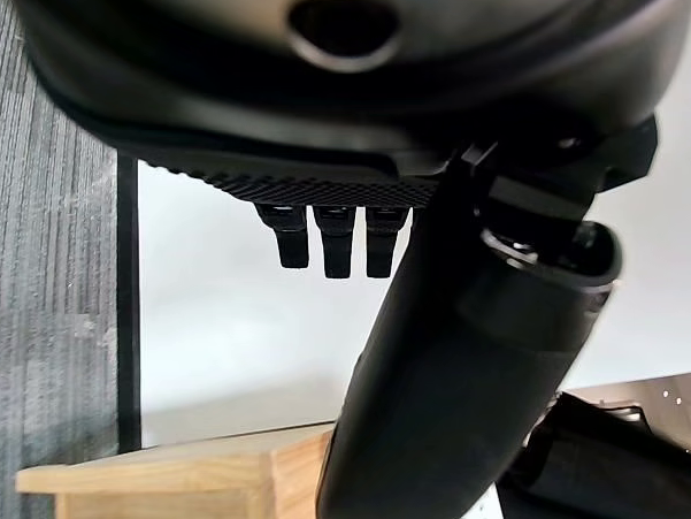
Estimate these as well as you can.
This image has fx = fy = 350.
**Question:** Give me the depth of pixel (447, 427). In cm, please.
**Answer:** 7.7

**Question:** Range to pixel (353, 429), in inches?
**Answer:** 3.4

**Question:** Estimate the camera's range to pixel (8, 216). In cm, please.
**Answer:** 55.3

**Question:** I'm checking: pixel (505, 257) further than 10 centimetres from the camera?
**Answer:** No

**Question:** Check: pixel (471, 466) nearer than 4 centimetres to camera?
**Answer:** No

